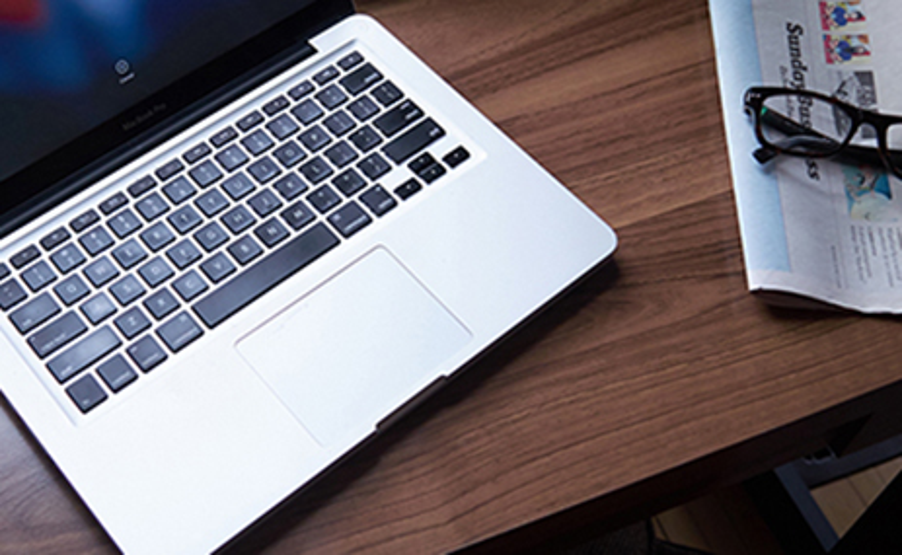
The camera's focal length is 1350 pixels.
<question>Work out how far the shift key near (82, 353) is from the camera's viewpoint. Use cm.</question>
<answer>Somewhere near 74.4 cm.</answer>
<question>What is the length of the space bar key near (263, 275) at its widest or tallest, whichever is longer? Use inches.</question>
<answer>I'd say 3.5 in.</answer>
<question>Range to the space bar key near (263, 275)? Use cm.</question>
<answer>The space bar key near (263, 275) sits about 77.6 cm away.</answer>
